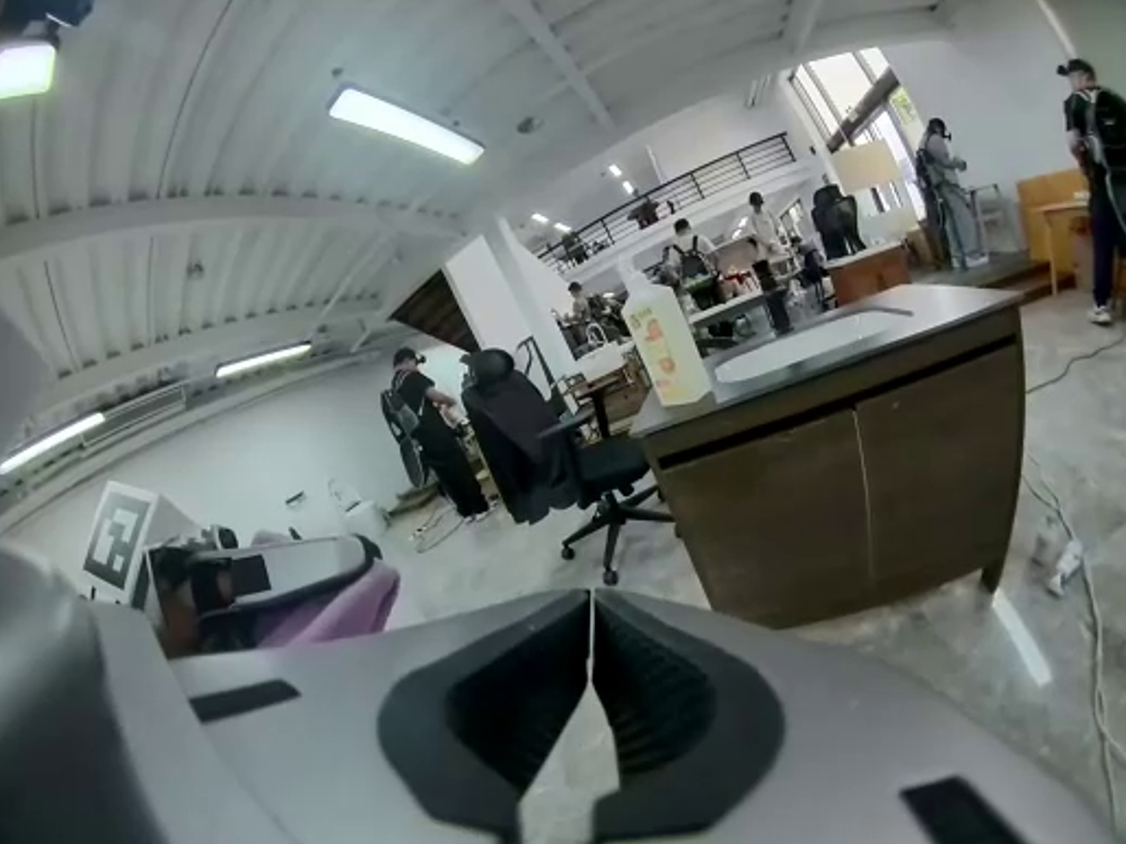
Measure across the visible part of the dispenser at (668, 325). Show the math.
Physical size ≈ 11.5 cm
Opposite edges: (633, 340), (688, 318)
Size in pixels = √((688 - 633)² + (340 - 318)²) = 59 px
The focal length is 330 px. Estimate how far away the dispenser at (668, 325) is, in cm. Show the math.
Depth = focal length × physical size / size in pixels = 330 × 11.5 / 59 = 64.3 cm
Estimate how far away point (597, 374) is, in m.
2.821
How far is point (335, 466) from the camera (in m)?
4.375
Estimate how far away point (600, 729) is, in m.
0.803
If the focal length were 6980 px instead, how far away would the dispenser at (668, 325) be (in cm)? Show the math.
Depth = focal length × physical size / size in pixels = 6980 × 11.5 / 59 = 1360.5 cm
